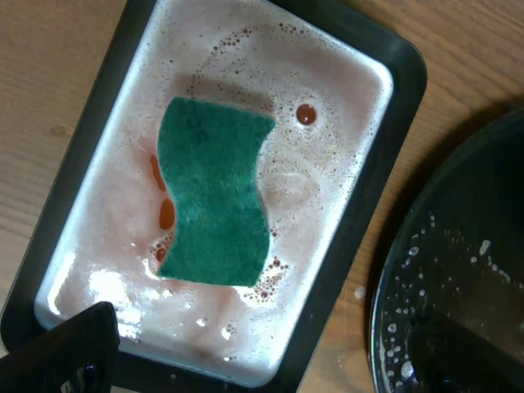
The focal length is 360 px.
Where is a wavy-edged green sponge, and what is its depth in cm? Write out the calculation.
Location: (215, 190)
Endpoints: (209, 282), (217, 103)
Span in the image = sqrt((217 - 209)^2 + (282 - 103)^2) = 179 px
Actual span: about 11.5 cm
Distance from the camera = focal length * actual span / span in the image = 360 * 11.5 / 179 = 23.1 cm
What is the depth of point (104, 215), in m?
0.235
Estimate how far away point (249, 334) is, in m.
0.266
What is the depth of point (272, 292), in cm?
26.5
